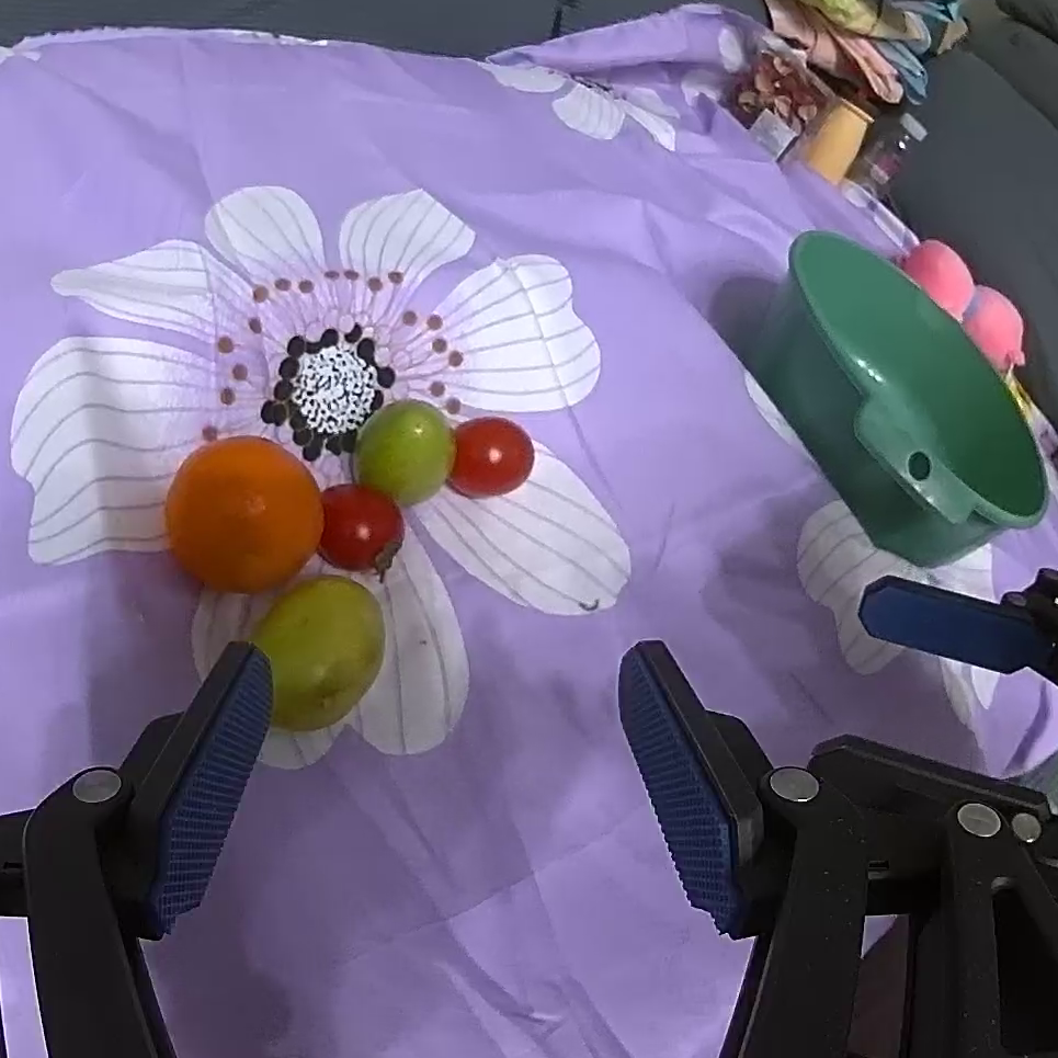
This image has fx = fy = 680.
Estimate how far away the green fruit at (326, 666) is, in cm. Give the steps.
Actual span ≈ 3.7 cm
Edges: (303, 583), (341, 717)
Apparent span = √((341 - 303)² + (717 - 583)²) = 139 px
Depth = focal length · actual span / apparent span = 680 · 3.7 / 139 = 18.1 cm
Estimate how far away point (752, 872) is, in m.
0.066
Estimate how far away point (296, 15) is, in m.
0.459
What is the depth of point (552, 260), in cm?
29.6
